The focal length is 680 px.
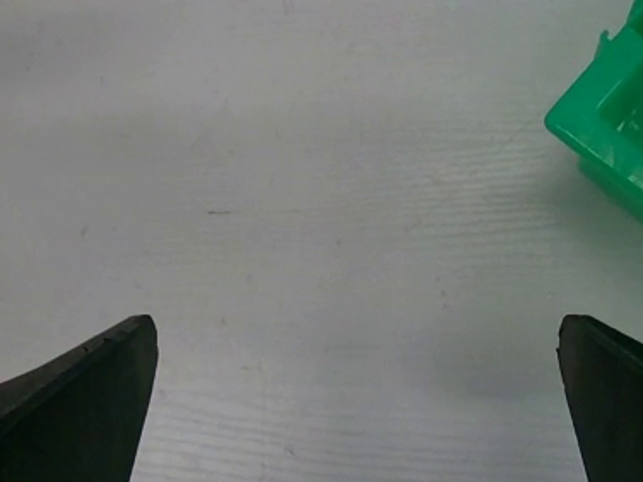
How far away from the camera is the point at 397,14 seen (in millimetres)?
260

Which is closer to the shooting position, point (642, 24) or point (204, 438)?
point (642, 24)

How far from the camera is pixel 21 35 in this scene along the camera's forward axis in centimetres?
31.3

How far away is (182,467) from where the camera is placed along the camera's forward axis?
0.274m

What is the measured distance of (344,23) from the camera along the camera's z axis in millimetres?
266

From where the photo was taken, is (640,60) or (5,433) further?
(640,60)

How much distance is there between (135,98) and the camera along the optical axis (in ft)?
0.959

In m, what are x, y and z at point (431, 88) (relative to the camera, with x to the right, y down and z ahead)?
(0.042, -0.058, 0.254)

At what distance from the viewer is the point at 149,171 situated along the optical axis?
0.288 meters

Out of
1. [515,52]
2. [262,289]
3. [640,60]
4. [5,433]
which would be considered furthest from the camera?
[262,289]

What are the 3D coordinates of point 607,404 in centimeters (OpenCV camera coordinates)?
(5.2, 3.0, 11.8)

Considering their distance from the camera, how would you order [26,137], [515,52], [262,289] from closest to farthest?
[515,52], [262,289], [26,137]

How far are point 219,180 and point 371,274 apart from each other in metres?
0.074

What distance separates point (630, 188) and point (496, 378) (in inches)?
3.98

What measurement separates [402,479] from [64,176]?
19.1 cm

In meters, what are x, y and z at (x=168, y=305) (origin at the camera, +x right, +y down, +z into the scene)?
(-0.062, 0.026, 0.281)

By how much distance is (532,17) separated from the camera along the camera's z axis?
0.244 m

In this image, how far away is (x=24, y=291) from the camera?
303mm

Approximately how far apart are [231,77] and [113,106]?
0.056 metres

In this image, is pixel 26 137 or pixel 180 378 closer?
pixel 180 378

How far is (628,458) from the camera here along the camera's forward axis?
4.28 inches

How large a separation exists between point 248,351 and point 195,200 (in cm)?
6.5

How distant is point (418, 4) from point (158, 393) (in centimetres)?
18.7
